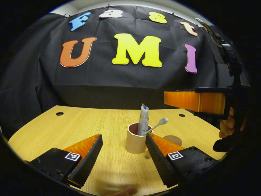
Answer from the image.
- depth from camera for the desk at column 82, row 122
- Roughly 34.9 cm.
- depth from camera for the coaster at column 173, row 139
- Roughly 28.5 cm.
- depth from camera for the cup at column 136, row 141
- Roughly 20.0 cm.
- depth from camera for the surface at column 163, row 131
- Roughly 35.2 cm.
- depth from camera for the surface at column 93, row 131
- Roughly 30.5 cm.
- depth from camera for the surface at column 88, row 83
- Roughly 49.3 cm.
